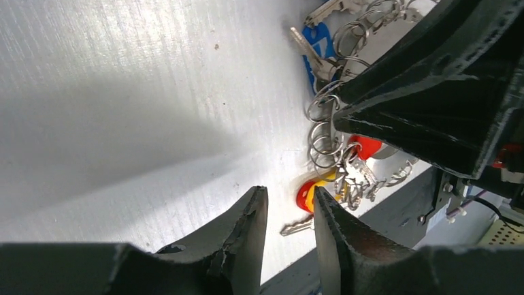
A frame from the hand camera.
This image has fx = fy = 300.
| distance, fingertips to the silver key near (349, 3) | 4.8 inches |
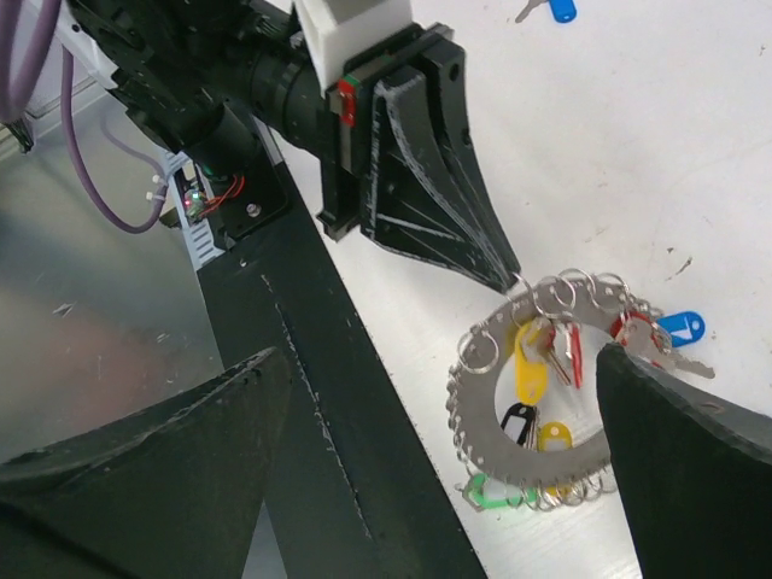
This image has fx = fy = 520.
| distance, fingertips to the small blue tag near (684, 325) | 10.5 inches |
